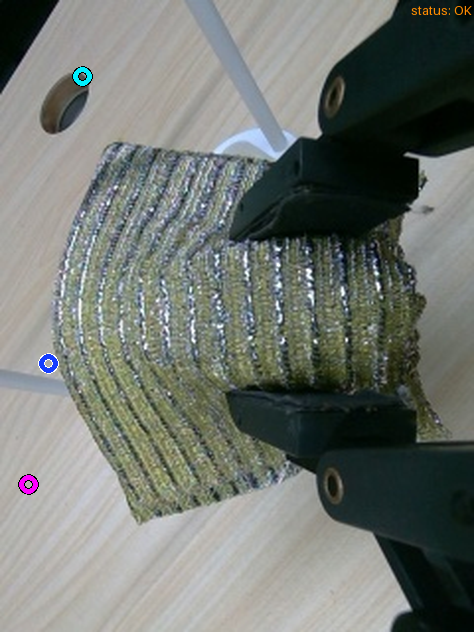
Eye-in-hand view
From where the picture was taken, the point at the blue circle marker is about 11 inches away.
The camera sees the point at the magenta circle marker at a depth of 10 inches.
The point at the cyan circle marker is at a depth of 13 inches.
